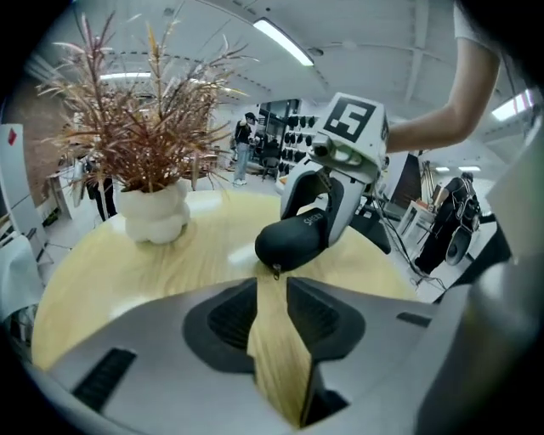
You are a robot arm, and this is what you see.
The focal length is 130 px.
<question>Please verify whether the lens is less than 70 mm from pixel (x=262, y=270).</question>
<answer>no</answer>
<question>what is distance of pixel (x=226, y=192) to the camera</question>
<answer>approx. 373 mm</answer>
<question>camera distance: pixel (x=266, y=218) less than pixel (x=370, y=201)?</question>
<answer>yes</answer>
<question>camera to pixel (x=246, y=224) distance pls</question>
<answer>approx. 244 mm</answer>
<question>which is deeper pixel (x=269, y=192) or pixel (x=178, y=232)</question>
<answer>pixel (x=269, y=192)</answer>
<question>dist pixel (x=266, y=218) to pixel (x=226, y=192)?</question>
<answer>approx. 175 mm</answer>
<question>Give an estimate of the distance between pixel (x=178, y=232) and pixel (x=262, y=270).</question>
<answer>approx. 137 mm</answer>
